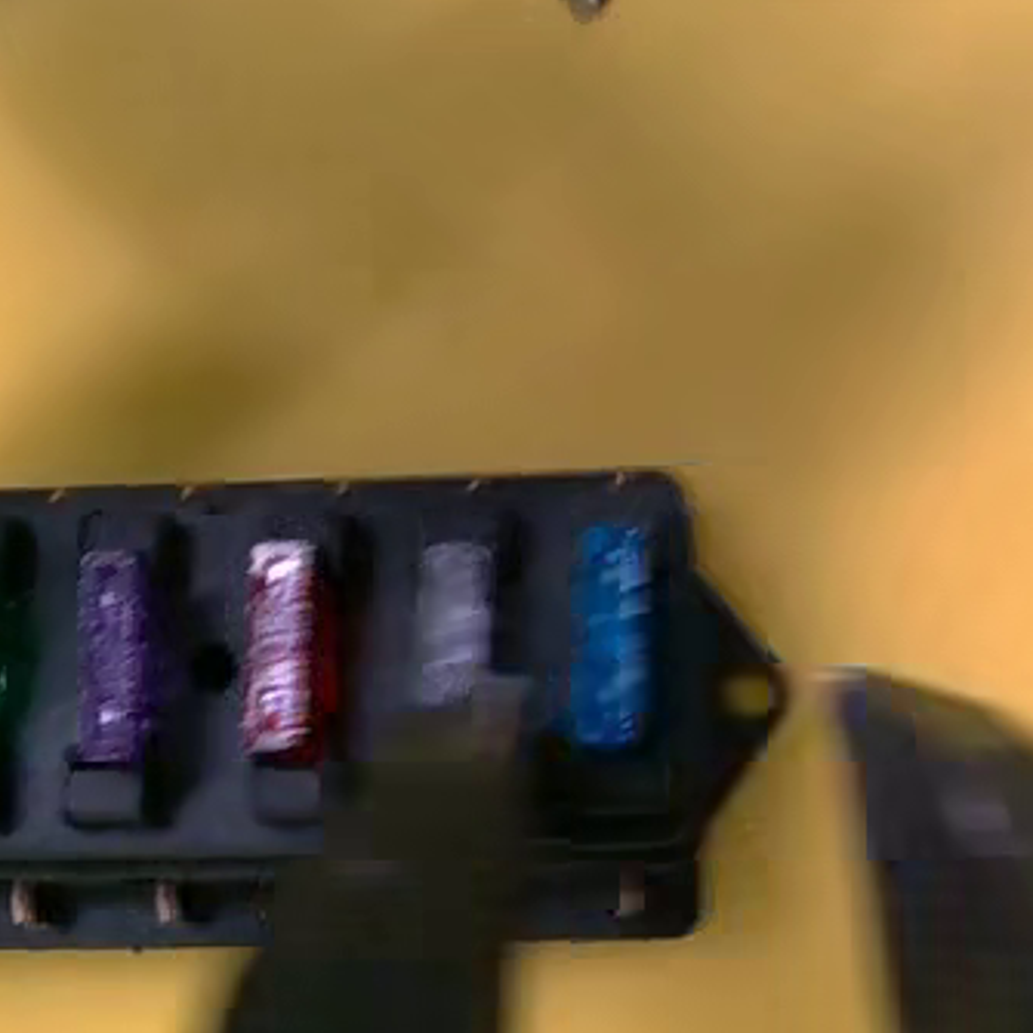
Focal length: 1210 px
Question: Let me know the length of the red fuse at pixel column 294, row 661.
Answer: 2 cm

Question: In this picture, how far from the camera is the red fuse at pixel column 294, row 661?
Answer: 11 cm

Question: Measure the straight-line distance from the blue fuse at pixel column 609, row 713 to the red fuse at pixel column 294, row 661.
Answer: 3 cm

